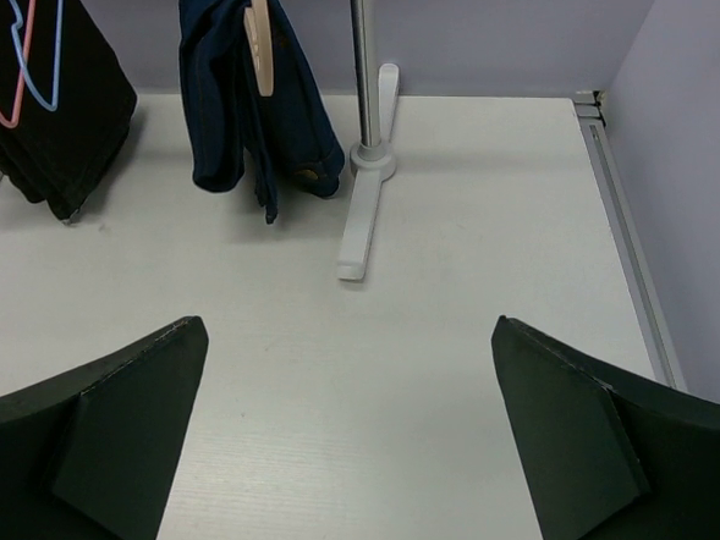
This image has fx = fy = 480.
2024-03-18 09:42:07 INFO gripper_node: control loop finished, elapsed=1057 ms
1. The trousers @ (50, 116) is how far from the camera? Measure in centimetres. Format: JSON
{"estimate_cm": 51.5}
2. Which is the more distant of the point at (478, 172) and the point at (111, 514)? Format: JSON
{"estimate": "point at (478, 172)"}
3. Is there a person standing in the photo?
No, there is no person in view.
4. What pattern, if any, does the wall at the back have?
Plain, no pattern
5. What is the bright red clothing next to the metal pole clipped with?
The clothing next to the pole is dark blue, not bright red, and it has a light wooden-looking clip or peg on it.
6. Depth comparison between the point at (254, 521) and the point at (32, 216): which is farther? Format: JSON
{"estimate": "point at (32, 216)"}
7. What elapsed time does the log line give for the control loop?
1057 ms
